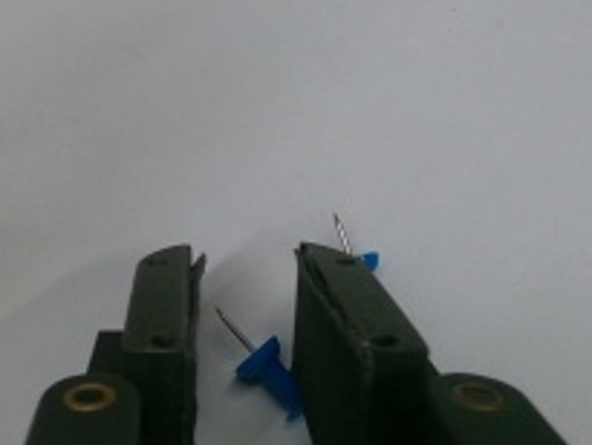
### Estimate how far from the lens point (148,1) is.
5.6 inches.

### Let me know the depth of the blue pin seen at (264,359).
4.3 inches.

### How far does point (252,70) lie from the point of view of this shot?
5.4 inches.

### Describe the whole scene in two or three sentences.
Two dark gripper jaws reach in from the bottom of the photo over a plain, pale surface. One blue push pin lies between the jaws, and another is partly hidden behind the right jaw. The rest of the surface is empty.

### distance from camera to point (391,108)?
5.4 inches.

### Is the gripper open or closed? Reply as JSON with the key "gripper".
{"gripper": "open"}

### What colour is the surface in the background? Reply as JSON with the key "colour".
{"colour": "light grey"}

